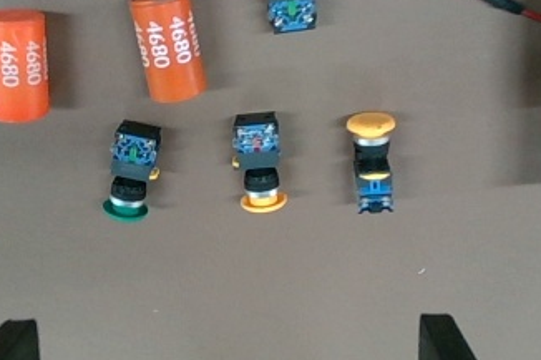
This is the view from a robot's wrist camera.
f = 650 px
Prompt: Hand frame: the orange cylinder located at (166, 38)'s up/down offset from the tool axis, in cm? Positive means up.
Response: +7.1

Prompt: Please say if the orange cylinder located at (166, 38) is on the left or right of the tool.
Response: left

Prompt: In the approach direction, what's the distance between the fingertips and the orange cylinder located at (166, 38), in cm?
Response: 31.8

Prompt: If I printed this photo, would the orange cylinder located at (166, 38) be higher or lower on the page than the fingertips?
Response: higher

